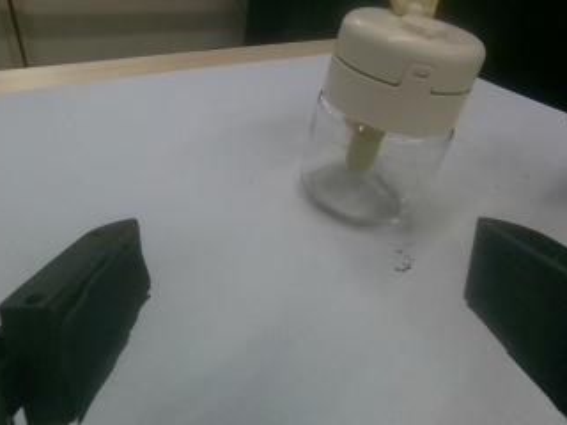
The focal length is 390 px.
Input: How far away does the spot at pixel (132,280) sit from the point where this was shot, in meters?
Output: 0.082
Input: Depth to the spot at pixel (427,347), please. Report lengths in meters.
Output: 0.193
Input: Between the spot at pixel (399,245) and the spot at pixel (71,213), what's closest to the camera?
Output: spot at pixel (71,213)
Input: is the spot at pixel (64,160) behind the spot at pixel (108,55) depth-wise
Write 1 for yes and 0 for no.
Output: 0
